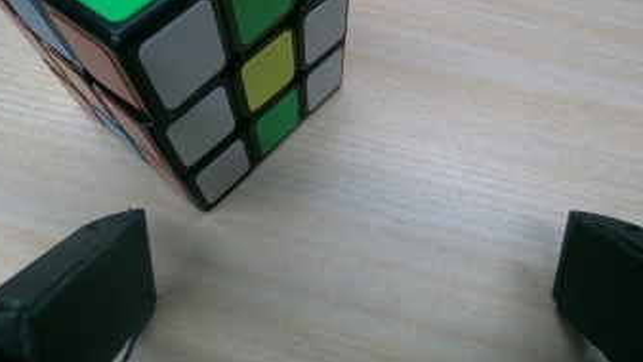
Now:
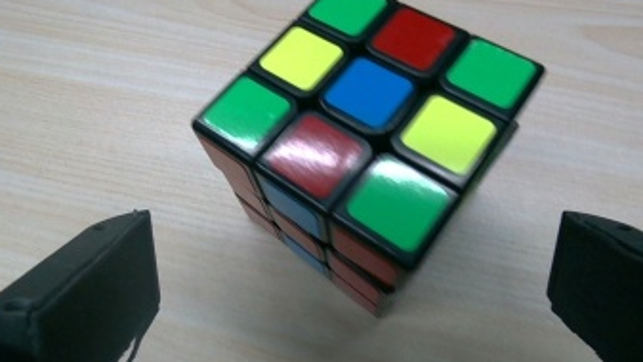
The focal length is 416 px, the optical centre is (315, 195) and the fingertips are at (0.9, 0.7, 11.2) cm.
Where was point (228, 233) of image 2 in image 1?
[63, 124]
